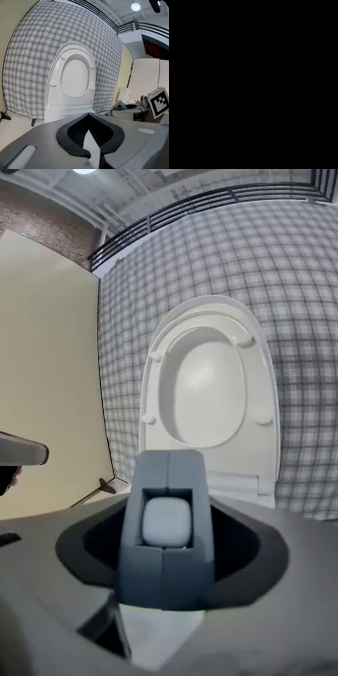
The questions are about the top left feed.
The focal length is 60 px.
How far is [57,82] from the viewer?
0.34 m

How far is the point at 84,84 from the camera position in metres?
0.47

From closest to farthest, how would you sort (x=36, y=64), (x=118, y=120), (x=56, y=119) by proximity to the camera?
(x=118, y=120) → (x=56, y=119) → (x=36, y=64)

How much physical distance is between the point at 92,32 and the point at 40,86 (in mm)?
977

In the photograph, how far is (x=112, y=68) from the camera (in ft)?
3.24

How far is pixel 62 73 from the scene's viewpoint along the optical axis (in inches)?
15.67

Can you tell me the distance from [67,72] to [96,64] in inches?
19.99

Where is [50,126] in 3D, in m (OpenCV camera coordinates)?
(-0.044, 0.053, 0.056)

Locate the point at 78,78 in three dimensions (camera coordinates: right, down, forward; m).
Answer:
(-0.046, -0.046, 0.455)

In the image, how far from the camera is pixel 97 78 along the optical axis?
33.20 inches

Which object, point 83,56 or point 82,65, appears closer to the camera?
point 83,56

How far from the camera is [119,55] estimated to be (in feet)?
3.40

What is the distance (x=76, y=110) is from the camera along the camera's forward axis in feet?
1.28

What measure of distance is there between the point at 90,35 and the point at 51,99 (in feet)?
2.83

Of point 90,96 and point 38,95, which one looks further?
point 38,95

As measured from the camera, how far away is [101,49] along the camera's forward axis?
760mm

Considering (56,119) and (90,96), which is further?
(90,96)

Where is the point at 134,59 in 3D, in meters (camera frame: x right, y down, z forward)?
(1.668, -0.821, 1.426)

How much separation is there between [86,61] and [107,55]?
64.9 cm

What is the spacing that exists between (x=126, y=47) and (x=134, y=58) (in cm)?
62.7

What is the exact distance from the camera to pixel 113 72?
1.04 m

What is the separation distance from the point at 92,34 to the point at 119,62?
813mm

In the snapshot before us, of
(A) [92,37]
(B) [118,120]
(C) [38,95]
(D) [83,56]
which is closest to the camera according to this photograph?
(B) [118,120]
